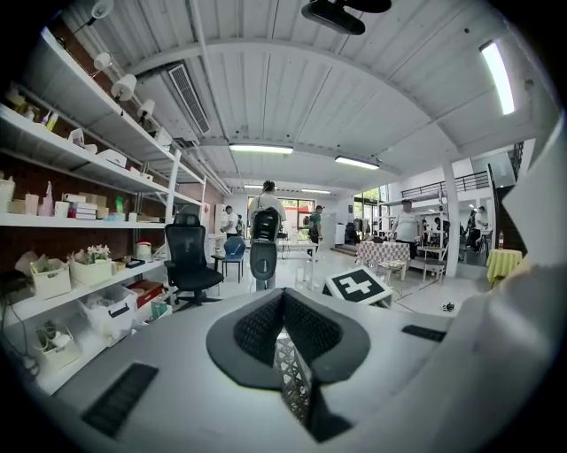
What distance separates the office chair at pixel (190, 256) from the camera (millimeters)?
1424 millimeters
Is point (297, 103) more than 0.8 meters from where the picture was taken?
yes
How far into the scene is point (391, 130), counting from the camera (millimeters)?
1770 millimeters
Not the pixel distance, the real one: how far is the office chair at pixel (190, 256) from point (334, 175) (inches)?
172.9 inches
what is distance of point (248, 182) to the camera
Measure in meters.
4.675 meters
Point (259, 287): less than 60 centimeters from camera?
no
